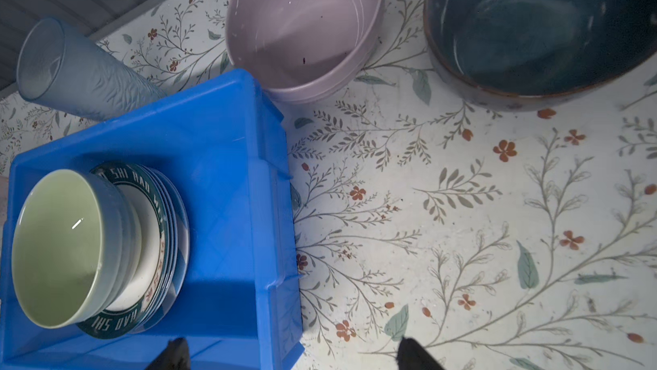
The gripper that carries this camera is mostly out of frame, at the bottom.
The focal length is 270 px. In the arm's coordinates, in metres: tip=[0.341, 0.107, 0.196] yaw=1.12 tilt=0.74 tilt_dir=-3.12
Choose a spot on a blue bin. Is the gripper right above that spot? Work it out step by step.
Blue bin: at (208, 134)
Going straight down, the gripper lands at: (365, 286)
Error right in the picture ≈ -0.163 m
Error up in the picture ≈ 0.153 m
Picture right, in the arm's axes = (cos(yaw), sin(yaw)) = (cos(1.12), sin(1.12)) = (0.436, 0.900)
Picture up, in the arm's axes = (-sin(yaw), cos(yaw)) = (-0.900, 0.436)
Move = error right × picture right + error up × picture up = -0.163 × (0.436, 0.900) + 0.153 × (-0.900, 0.436) = (-0.209, -0.080) m
Goal = tip + move = (0.341, 0.107) + (-0.209, -0.080) = (0.132, 0.027) m
Length of the move = √((-0.209)² + (-0.080)²) = 0.224 m
Lined up (within 0.02 m)? 0.224 ≥ 0.02, so no
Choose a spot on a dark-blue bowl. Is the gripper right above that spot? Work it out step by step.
Dark-blue bowl: at (536, 31)
Going straight down, the gripper lands at: (365, 286)
Error right in the picture ≈ 0.153 m
Error up in the picture ≈ 0.201 m
Picture right, in the arm's axes = (cos(yaw), sin(yaw)) = (cos(1.12), sin(1.12)) = (0.436, 0.900)
Picture up, in the arm's axes = (-sin(yaw), cos(yaw)) = (-0.900, 0.436)
Move = error right × picture right + error up × picture up = 0.153 × (0.436, 0.900) + 0.201 × (-0.900, 0.436) = (-0.114, 0.225) m
Goal = tip + move = (0.341, 0.107) + (-0.114, 0.225) = (0.227, 0.332) m
Length of the move = √((-0.114)² + 0.225²) = 0.252 m
Lined up (within 0.02 m)? 0.252 ≥ 0.02, so no
